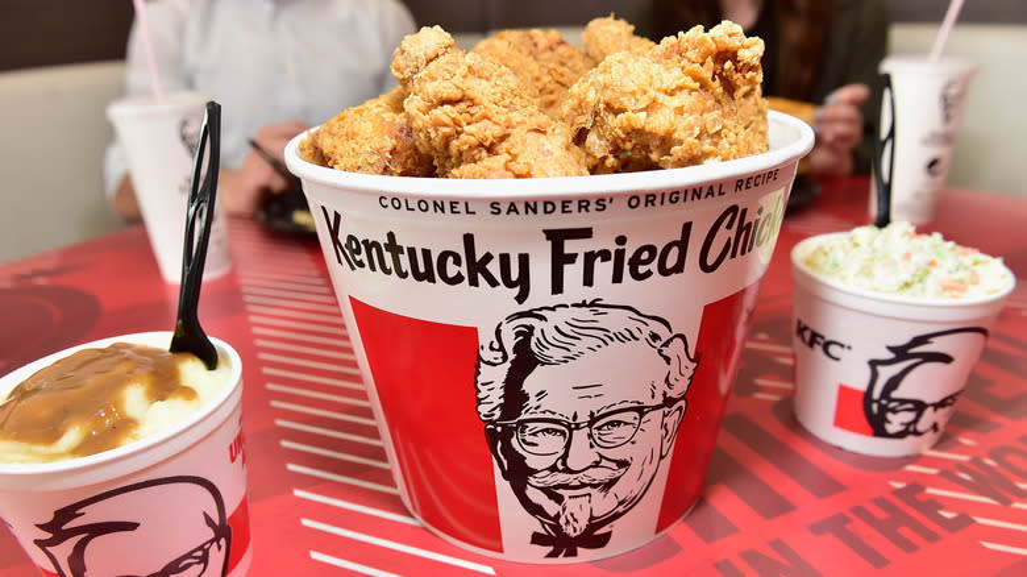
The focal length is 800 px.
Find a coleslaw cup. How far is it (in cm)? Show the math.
Pixel: (881, 360)
Edges: (794, 347), (971, 370)
Span in pixels = sqrt((971 - 794)**2 + (370 - 347)**2) = 178 px
Actual span ~ 8.8 cm
Depth = focal length * actual span / span in pixels = 800 * 8.8 / 178 = 39.6 cm
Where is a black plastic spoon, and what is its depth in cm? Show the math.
Pixel: (199, 241)
Edges: (188, 352), (210, 102)
Span in pixels = sqrt((210 - 188)**2 + (352 - 102)**2) = 251 px
Actual span ~ 10.7 cm
Depth = focal length * actual span / span in pixels = 800 * 10.7 / 251 = 34.1 cm
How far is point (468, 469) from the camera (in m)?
0.331
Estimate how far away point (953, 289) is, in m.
0.388
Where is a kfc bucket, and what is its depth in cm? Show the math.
Pixel: (551, 337)
Edges: (369, 389), (764, 270)
Span in pixels = sqrt((764 - 369)**2 + (389 - 270)**2) = 413 px
Actual span ~ 15.5 cm
Depth = focal length * actual span / span in pixels = 800 * 15.5 / 413 = 30.0 cm
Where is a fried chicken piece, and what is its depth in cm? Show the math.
Pixel: (672, 103)
Edges: (572, 127), (761, 79)
Span in pixels = sqrt((761 - 572)**2 + (127 - 79)**2) = 195 px
Actual span ~ 7.2 cm
Depth = focal length * actual span / span in pixels = 800 * 7.2 / 195 = 29.5 cm
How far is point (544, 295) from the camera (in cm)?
28.2
